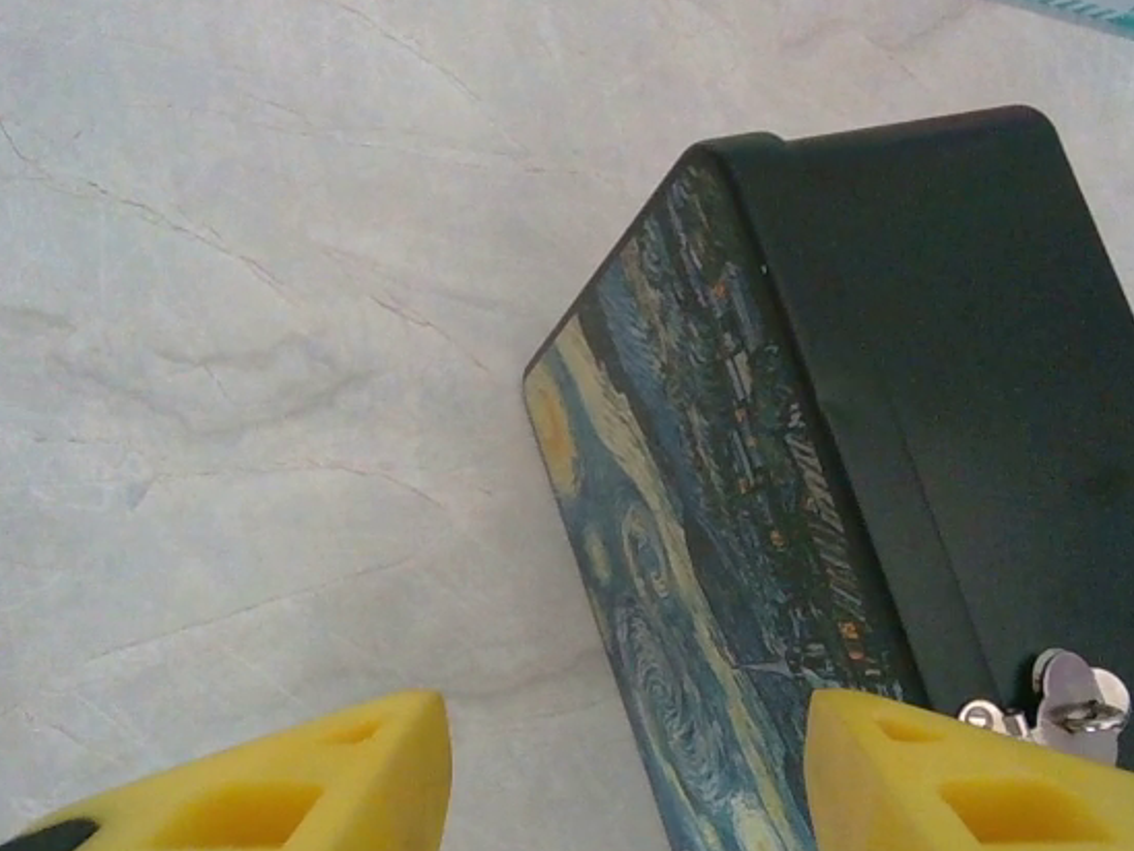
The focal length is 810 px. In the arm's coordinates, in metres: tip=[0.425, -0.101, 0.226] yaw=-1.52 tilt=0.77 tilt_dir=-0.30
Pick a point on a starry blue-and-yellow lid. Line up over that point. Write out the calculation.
Starry blue-and-yellow lid: at (678, 610)
Going straight down, the gripper lands at: (440, 675)
Error right in the picture ≈ 0.056 m
Error up in the picture ≈ 0.019 m
Picture right, in the arm's axes = (cos(yaw), sin(yaw)) = (cos(-1.52), sin(-1.52)) = (0.051, -0.999)
Picture up, in the arm's axes = (-sin(yaw), cos(yaw)) = (0.999, 0.051)
Move = error right × picture right + error up × picture up = 0.056 × (0.051, -0.999) + 0.019 × (0.999, 0.051) = (0.022, -0.055) m
Goal = tip + move = (0.425, -0.101) + (0.022, -0.055) = (0.447, -0.156) m
Distance to move = √(0.022² + (-0.055)²) = 0.059 m
Lined up already (within 0.02 m)? 0.059 ≥ 0.02, so no
